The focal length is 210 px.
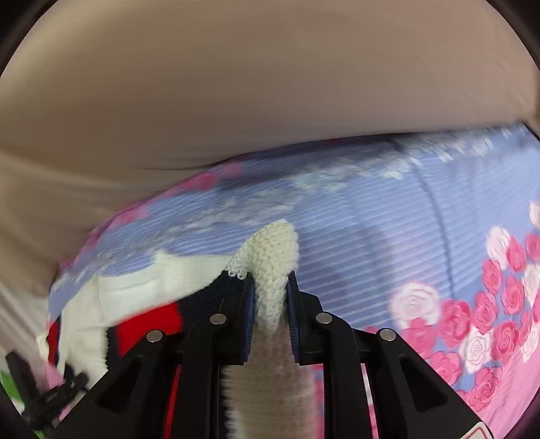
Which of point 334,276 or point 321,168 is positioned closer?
point 334,276

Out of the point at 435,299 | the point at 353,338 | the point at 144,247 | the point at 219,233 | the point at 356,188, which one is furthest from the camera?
the point at 144,247

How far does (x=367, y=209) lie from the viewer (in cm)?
14.3

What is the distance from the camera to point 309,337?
0.069 meters

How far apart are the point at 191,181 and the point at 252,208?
4.75 inches

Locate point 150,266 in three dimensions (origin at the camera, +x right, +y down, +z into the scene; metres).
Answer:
(-0.135, 0.046, 0.207)

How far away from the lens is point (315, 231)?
152 mm

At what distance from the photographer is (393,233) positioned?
126 mm

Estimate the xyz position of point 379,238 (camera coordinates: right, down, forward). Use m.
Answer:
(0.076, 0.008, 0.129)

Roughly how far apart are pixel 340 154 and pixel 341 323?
155mm

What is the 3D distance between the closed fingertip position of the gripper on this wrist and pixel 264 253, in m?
0.023

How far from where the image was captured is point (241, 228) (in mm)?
182

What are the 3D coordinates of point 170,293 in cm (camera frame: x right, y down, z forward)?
(-9.5, 6.5, 17.7)

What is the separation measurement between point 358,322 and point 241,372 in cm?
7.5

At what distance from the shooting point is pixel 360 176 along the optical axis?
6.22 inches

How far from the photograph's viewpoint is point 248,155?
0.234m

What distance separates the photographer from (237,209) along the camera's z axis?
19.6 cm

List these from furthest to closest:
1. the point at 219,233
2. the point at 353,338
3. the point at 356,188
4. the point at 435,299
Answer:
the point at 219,233 → the point at 356,188 → the point at 435,299 → the point at 353,338

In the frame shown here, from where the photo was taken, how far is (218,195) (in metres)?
0.219

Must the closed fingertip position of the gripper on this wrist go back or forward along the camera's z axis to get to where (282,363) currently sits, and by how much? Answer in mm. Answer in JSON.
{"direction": "back", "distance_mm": 33}

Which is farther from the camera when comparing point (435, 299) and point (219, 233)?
point (219, 233)

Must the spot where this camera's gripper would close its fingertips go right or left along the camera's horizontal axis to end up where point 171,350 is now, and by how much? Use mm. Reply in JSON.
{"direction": "left", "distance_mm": 38}

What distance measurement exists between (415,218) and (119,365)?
18.3 centimetres

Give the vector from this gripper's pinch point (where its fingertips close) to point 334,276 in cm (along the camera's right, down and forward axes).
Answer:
(4.2, -0.3, 0.1)

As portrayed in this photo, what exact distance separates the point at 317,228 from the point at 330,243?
17 mm

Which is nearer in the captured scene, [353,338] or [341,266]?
[353,338]

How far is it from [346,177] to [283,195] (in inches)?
2.25
